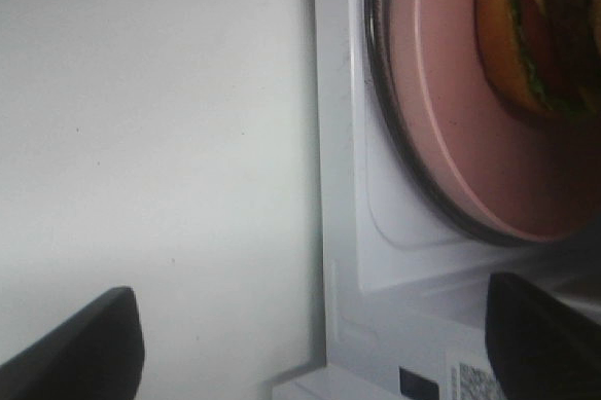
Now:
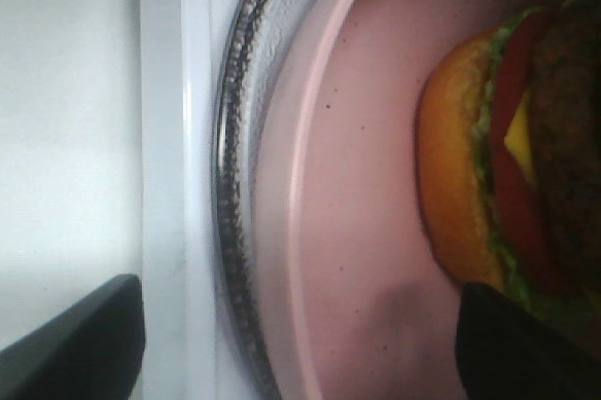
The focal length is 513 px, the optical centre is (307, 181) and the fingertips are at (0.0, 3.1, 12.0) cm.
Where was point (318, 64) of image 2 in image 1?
out of view
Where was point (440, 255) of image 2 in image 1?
[489, 74]
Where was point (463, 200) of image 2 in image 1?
[503, 28]
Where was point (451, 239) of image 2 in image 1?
[496, 56]
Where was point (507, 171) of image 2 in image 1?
[528, 5]
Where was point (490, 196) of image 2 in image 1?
[519, 26]
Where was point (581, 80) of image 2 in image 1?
out of view
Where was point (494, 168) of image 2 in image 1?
[521, 7]
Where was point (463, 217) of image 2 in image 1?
[503, 40]
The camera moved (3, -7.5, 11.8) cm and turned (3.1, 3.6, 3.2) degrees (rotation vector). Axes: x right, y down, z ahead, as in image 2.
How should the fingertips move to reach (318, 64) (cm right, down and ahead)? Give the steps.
Match in image 1: out of view, so can't triangulate
Depth by eye ≈ 10.5 cm
Right of the camera = (x − centre x) × depth ÷ focal length = (318 − 307) × 10.5 ÷ 513 = 0.2 cm
Down from the camera = (y − centre y) × depth ÷ focal length = (64 − 181) × 10.5 ÷ 513 = -2.4 cm
From the fingertips = (right, down, depth) − fingertips = (0.2, -2.4, 10.5) − (0.0, 3.1, 12.0) = (0.2, -5.5, -1.5) cm
Between the fingers? no
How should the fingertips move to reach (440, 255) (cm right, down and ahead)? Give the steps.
Match in image 1: (489, 74)
Lens distortion: small
Corrected for the turn = (489, 74) rotated by (-3.1, -3.6, -3.2) degrees = (447, 96)
Parallax in y = 96 − 255 = -159 px
Pixels from centre = 96 − 181 = -85 px
Depth = (focal length × move down − pixels from centre × move ahead) ÷ parallax = (513 × (-7.5) − (-85) × 11.8) ÷ (-159) = (-3847.5 − (-1003)) ÷ (-159) = -2844.5 ÷ (-159) = 17.9 cm
Right of the camera = (x − centre x) × depth ÷ focal length = (440 − 307) × 17.9 ÷ 513 = 4.6 cm
Down from the camera = (y − centre y) × depth ÷ focal length = (255 − 181) × 17.9 ÷ 513 = 2.6 cm
From the fingertips = (right, down, depth) − fingertips = (4.6, 2.6, 17.9) − (0.0, 3.1, 12.0) = (4.6, -0.5, 5.9) cm
Between the fingers? no
